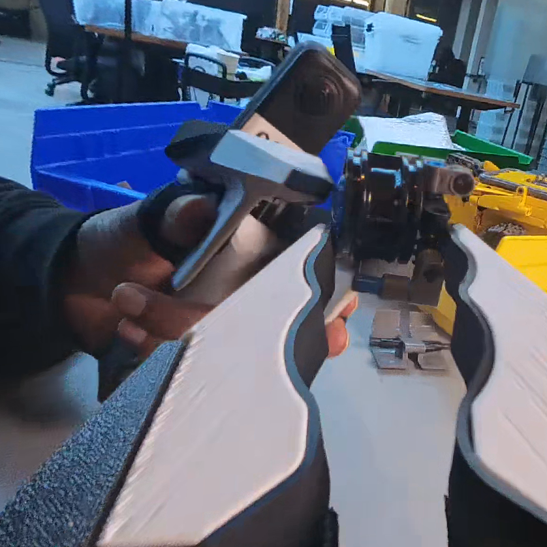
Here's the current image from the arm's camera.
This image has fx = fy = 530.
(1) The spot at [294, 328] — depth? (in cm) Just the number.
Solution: 9.8
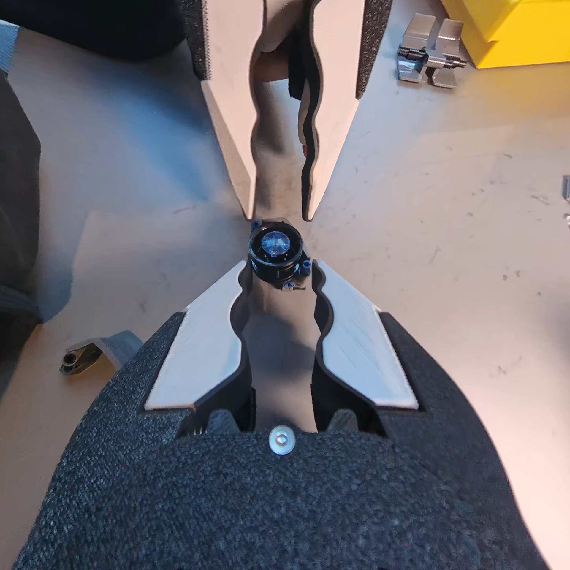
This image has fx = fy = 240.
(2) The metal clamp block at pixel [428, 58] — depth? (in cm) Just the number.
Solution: 21.0
